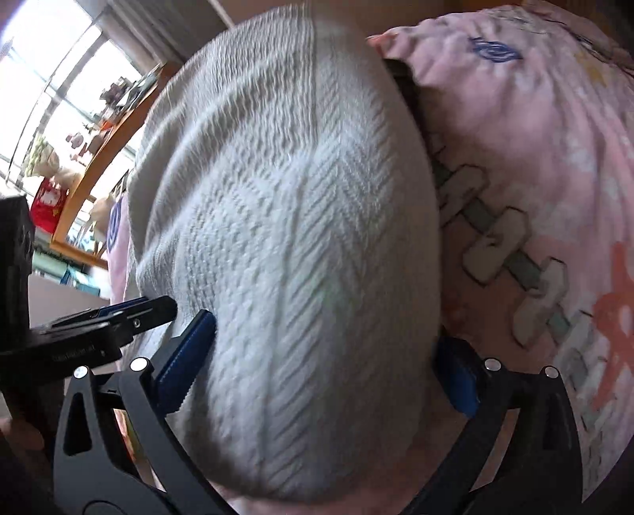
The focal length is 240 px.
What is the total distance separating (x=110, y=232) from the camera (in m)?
0.357

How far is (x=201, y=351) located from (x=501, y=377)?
116 mm

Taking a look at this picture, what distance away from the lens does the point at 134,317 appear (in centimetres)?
12.0

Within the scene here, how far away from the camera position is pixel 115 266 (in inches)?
12.48

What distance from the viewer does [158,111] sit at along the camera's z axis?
0.164 m

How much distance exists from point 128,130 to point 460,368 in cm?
113.8

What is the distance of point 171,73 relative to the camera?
856 millimetres

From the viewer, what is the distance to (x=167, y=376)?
6.3 centimetres

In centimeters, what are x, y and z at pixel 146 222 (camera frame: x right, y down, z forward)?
(-14.3, -1.8, 16.2)

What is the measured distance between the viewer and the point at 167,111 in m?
0.160

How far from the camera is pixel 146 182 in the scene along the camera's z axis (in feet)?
0.515

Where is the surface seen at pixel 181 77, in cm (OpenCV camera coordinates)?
(-12.1, -14.6, 15.0)

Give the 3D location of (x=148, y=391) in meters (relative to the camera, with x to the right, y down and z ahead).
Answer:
(-0.058, 0.050, 0.055)

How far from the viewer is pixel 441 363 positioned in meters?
0.084
